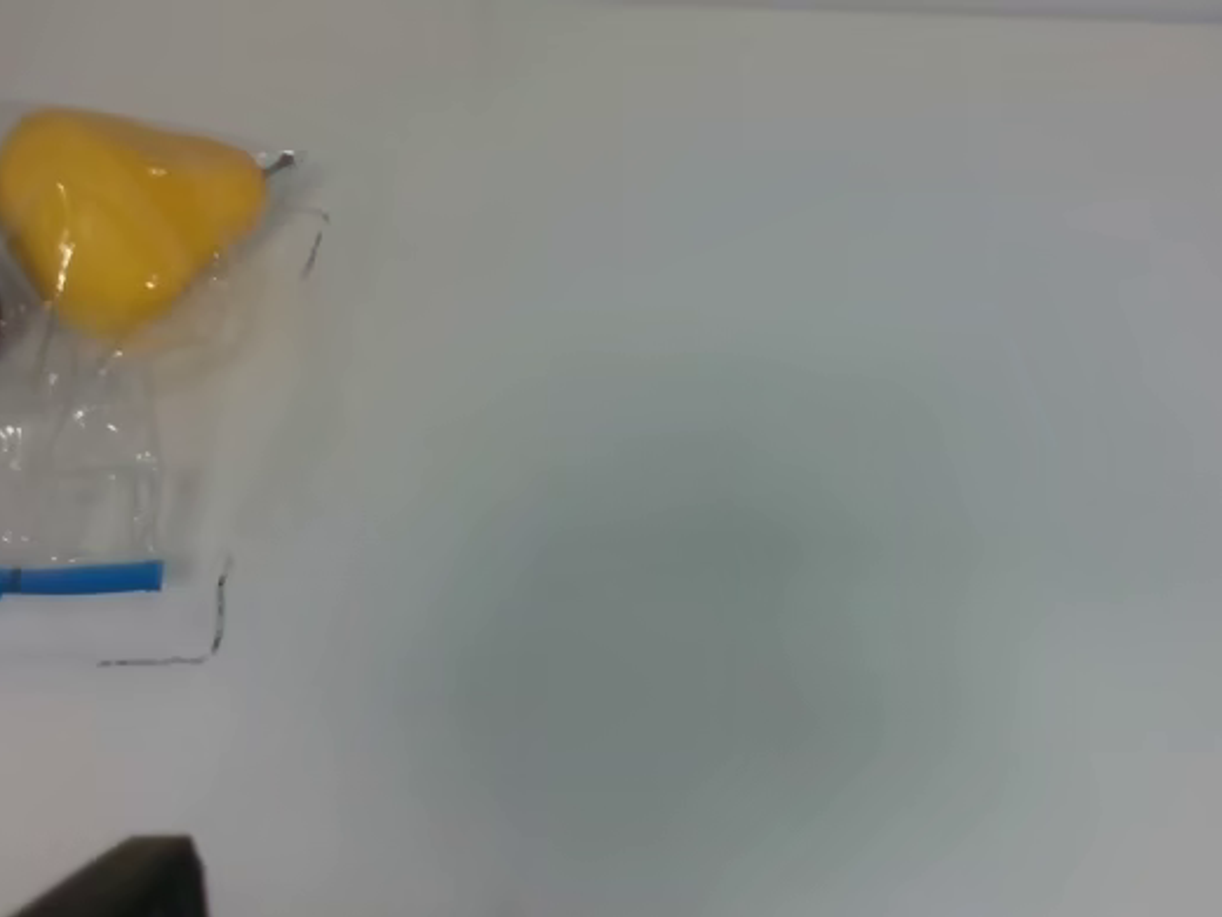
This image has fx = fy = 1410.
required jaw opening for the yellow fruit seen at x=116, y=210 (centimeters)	7.5
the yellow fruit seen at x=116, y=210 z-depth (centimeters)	48.8
